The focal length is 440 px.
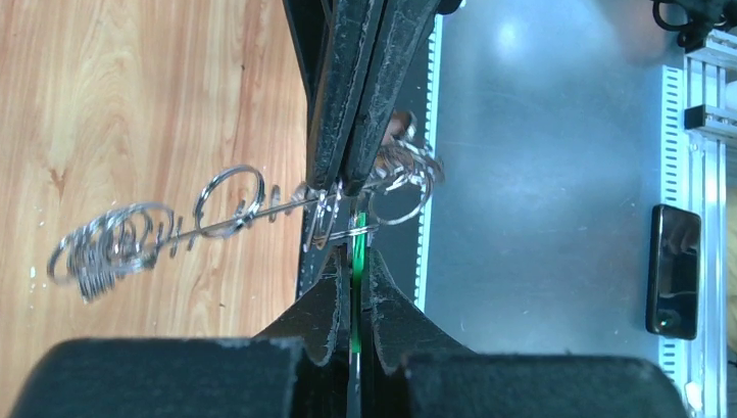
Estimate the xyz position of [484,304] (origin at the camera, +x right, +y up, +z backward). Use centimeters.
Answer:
(12.4, -10.2, -47.6)

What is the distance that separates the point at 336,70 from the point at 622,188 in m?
0.563

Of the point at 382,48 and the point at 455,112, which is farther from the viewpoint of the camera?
the point at 455,112

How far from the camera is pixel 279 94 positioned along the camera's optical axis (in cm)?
41.5

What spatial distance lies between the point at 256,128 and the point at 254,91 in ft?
0.114

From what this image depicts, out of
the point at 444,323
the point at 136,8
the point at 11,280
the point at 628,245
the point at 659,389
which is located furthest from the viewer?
the point at 628,245

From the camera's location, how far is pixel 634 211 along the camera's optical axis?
1.841 feet

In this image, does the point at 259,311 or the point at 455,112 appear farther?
the point at 455,112

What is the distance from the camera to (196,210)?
38.0cm

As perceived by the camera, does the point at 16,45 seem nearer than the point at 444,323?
Yes

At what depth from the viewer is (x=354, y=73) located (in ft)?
0.319

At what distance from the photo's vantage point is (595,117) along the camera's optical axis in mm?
548

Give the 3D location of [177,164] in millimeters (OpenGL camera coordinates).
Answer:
(-167, 39, -380)

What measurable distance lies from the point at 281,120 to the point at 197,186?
9.8 cm

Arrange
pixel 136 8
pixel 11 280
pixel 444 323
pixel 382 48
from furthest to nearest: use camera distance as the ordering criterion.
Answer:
1. pixel 444 323
2. pixel 136 8
3. pixel 11 280
4. pixel 382 48

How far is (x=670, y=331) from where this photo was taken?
557mm

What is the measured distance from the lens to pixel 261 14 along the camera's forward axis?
41.4 cm

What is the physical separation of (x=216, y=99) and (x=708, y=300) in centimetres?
67.0

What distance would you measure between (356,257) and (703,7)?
0.642m

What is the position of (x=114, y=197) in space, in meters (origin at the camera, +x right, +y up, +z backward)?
(-0.212, 0.009, -0.361)

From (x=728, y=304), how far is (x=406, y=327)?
912mm

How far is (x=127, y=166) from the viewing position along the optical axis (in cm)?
36.6

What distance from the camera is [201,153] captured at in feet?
1.272
